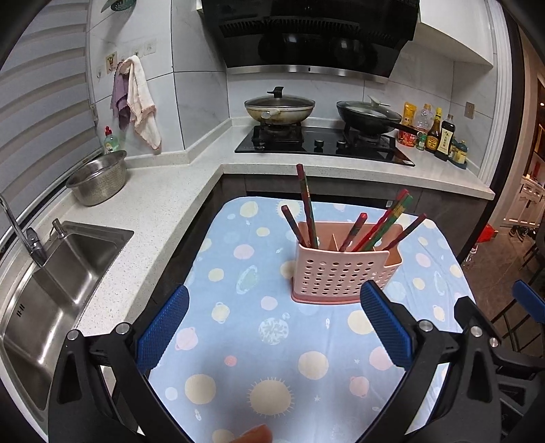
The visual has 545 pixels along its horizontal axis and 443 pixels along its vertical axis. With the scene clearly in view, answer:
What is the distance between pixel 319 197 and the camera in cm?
78.0

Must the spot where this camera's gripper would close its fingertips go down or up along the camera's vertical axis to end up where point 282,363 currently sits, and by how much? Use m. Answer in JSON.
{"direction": "down", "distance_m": 0.191}

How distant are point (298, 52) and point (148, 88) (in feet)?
2.39

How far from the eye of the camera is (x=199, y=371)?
10.12 inches

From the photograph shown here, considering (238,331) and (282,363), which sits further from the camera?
(238,331)

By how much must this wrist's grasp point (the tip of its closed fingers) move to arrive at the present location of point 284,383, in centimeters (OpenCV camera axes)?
(1.9, 21.3, 12.0)

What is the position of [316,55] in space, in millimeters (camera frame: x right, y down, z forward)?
(220, -837, 800)

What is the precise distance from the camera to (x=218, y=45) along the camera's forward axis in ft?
2.57

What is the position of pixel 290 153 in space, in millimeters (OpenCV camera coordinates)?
(68, -263, 781)

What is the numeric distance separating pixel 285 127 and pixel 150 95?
0.61m

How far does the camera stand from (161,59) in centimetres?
47.9

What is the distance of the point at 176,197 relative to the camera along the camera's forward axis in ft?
1.80

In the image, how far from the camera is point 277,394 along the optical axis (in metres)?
0.24

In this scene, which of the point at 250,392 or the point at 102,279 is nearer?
the point at 250,392

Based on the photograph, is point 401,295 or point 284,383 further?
point 401,295

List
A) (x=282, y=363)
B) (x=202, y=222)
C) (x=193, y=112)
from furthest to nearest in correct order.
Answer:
(x=193, y=112) > (x=202, y=222) > (x=282, y=363)

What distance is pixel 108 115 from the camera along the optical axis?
588mm

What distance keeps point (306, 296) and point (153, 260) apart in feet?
1.01

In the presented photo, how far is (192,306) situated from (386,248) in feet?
1.15

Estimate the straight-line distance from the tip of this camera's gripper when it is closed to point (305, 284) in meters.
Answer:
0.23

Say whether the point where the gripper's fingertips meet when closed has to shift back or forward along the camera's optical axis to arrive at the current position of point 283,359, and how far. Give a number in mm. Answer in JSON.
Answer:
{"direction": "forward", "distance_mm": 152}

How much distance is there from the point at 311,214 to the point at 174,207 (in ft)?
1.24

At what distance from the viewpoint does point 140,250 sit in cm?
38.6

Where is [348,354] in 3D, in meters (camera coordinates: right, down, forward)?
(0.127, 0.222, 0.281)

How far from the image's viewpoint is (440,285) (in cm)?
36.2

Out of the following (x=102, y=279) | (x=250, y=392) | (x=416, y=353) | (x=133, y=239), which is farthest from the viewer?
(x=133, y=239)

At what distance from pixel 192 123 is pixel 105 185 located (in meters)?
0.41
